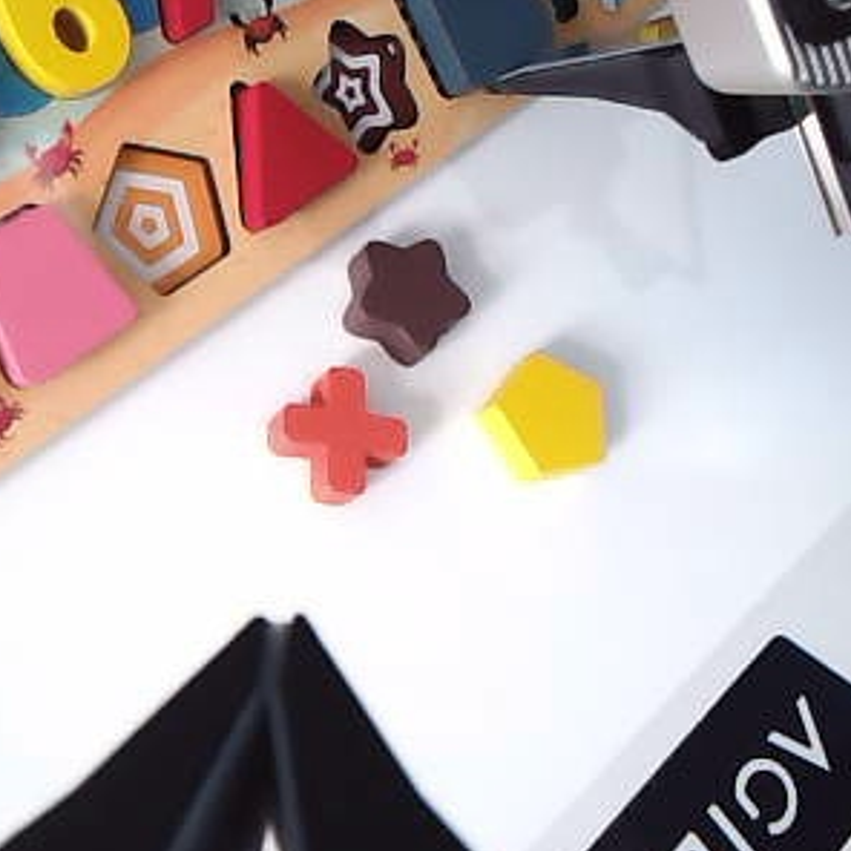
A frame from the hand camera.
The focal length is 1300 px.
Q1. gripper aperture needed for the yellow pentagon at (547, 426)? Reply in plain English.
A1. To fit around the yellow pentagon at (547, 426), the fingers should spread 0.031 m.

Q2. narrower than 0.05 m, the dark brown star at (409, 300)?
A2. Yes.

